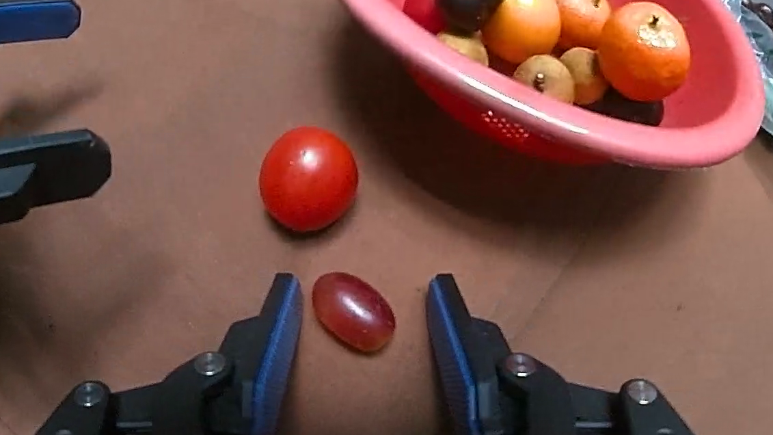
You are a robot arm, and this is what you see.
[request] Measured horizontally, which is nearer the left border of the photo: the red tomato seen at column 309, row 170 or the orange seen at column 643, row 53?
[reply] The red tomato
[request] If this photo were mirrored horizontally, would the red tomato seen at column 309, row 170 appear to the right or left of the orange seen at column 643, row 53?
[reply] Right
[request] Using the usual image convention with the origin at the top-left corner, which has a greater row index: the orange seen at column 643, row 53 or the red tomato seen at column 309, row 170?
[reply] The red tomato
